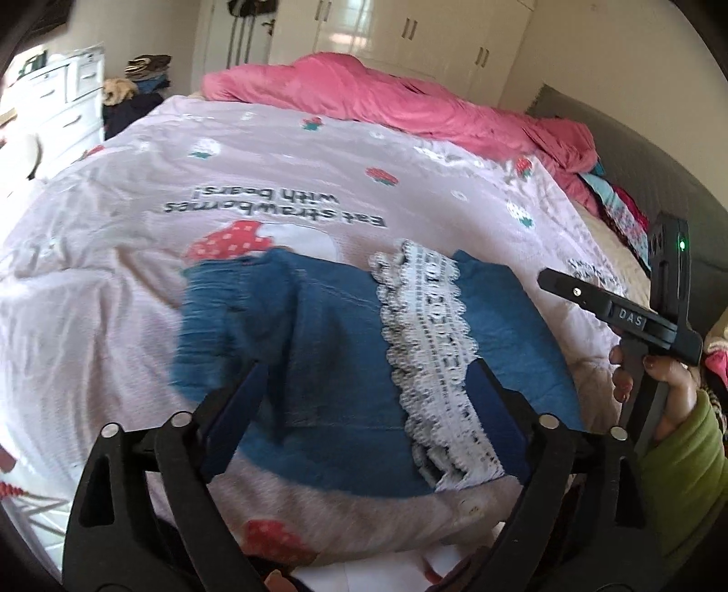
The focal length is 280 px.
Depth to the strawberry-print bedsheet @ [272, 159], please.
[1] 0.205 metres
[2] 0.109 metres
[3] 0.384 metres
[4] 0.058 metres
3
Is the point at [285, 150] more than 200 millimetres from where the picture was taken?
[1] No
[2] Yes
2
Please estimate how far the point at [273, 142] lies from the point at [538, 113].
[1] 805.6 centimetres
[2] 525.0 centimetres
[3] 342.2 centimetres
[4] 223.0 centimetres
4
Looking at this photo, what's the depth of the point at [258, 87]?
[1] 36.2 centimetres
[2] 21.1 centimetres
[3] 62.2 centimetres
3
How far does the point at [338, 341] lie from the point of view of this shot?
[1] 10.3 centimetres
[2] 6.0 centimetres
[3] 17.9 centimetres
3
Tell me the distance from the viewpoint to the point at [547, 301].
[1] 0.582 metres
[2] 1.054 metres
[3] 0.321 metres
3
